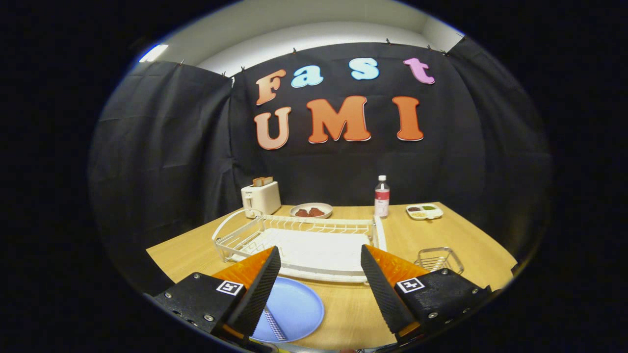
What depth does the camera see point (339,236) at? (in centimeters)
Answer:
47.4 centimeters
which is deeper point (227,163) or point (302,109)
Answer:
Point (227,163)
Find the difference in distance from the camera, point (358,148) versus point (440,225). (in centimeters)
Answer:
36.4 centimeters
